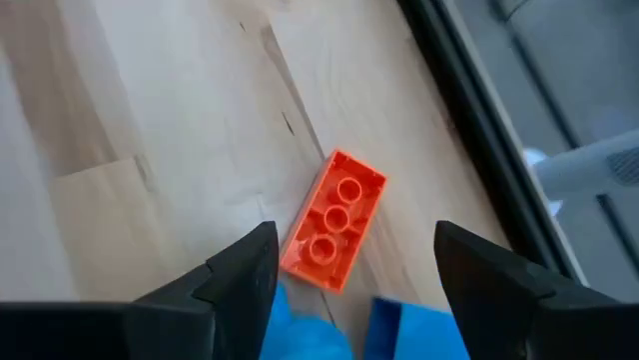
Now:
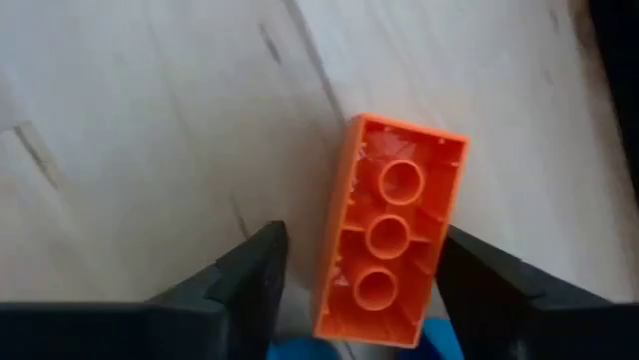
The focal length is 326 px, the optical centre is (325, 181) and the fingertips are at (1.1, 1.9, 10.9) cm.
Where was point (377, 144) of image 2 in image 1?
[341, 166]
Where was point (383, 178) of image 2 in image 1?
[340, 185]
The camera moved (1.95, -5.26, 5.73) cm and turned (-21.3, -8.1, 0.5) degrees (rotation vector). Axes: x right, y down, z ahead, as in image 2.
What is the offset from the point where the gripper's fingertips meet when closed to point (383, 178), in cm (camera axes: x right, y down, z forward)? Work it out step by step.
In image 1: (340, 185)
Lens distortion: small
Corrected for the turn = (340, 185) rotated by (21.3, 8.1, -0.5) degrees = (390, 57)
Shift in y = 57 - 178 = -121 px
Pixels from centre = 57 - 181 = -124 px
Depth = (focal length * move down - pixels from centre * move ahead) / shift = (326 * (-5.26) - (-124) * 5.73) / (-121) = (-1714.76 - (-710.52)) / (-121) = -1004.24 / (-121) = 8.3 cm
Right of the camera = (x - centre x) * depth / focal length = (383 - 325) * 8.3 / 326 = 1.5 cm
Down from the camera = (y - centre y) * depth / focal length = (178 - 181) * 8.3 / 326 = -0.1 cm
Offset = (right, down, depth) - fingertips = (1.5, -0.1, 8.3) - (1.1, 1.9, 10.9) = (0.4, -2.0, -2.6) cm
Between the fingers? no
